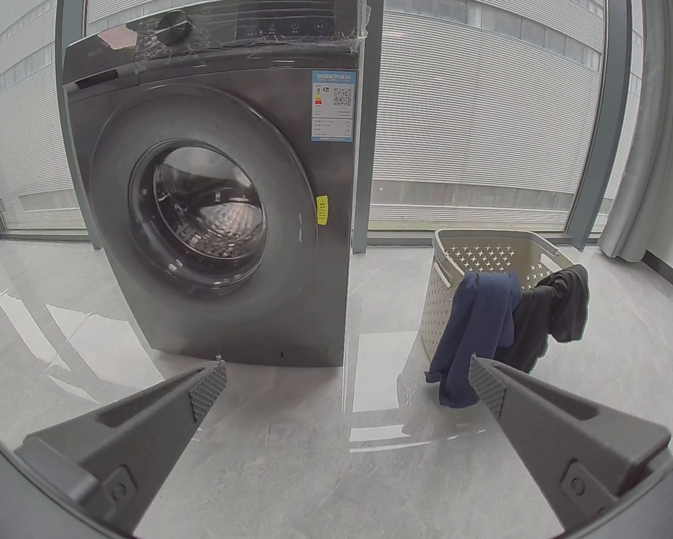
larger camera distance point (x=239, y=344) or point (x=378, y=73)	point (x=378, y=73)
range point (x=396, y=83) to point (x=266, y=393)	1267 millimetres
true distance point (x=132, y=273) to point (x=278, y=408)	480 millimetres
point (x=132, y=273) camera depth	518 millimetres
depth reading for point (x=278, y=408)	632 millimetres
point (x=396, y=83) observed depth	953 millimetres
